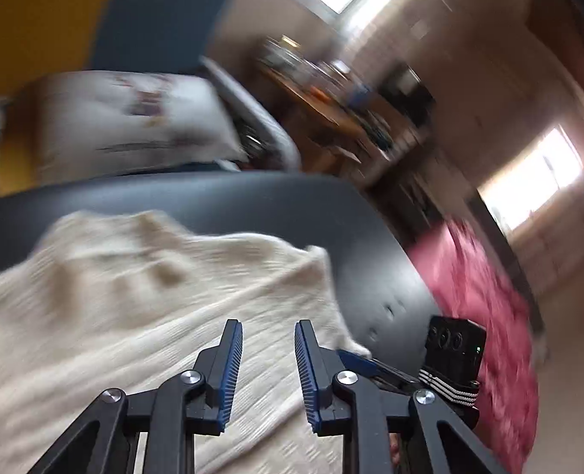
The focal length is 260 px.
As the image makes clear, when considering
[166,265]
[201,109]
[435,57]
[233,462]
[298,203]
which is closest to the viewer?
[233,462]

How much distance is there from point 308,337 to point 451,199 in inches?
117.59

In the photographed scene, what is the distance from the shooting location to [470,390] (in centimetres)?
15.7

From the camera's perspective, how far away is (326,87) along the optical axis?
1.126m

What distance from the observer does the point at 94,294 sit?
0.143 metres

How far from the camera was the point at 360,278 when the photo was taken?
39.1 cm

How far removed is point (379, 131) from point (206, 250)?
166.1cm

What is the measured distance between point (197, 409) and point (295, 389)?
163 millimetres

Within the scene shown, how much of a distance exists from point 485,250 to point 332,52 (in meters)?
2.499

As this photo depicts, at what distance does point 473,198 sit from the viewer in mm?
2377

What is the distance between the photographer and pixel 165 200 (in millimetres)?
253

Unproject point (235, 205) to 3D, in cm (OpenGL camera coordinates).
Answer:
(-6.9, 4.0, -31.8)

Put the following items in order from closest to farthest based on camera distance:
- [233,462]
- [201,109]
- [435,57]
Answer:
[233,462] → [201,109] → [435,57]

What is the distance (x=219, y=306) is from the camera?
0.672 feet

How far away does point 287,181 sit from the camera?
0.432 metres

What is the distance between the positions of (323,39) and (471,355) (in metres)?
1.569

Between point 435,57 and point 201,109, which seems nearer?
point 201,109

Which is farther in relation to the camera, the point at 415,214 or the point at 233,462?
the point at 415,214

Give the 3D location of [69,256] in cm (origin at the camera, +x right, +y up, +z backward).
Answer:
(-16.2, -1.1, -14.2)

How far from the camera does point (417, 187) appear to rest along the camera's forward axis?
8.295ft

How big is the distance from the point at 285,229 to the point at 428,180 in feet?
8.943

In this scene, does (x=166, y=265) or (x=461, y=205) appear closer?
(x=166, y=265)

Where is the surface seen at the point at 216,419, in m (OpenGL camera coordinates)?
(-0.020, -0.051, -0.058)
